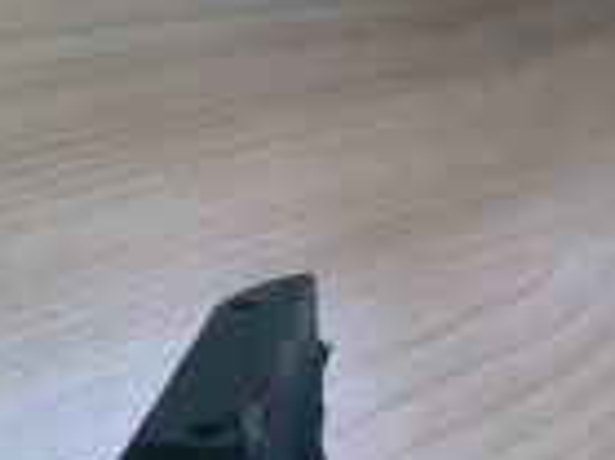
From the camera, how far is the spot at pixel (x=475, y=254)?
20.0 cm
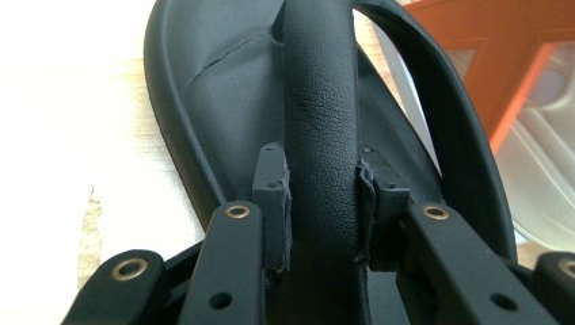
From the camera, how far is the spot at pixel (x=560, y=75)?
14.3 cm
